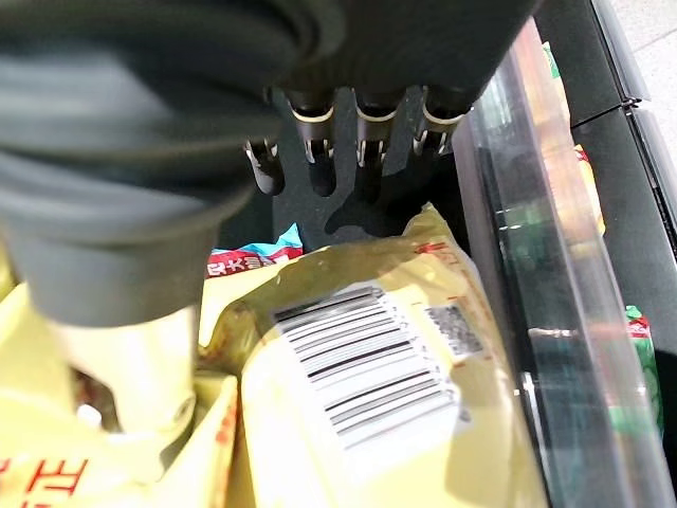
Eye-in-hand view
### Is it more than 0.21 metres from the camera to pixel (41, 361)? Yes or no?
no

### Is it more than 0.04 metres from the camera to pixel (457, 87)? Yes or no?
yes

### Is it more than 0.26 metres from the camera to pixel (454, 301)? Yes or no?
no

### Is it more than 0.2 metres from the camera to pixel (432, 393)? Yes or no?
no

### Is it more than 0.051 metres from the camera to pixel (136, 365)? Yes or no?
yes

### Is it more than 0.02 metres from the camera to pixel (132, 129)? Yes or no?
yes

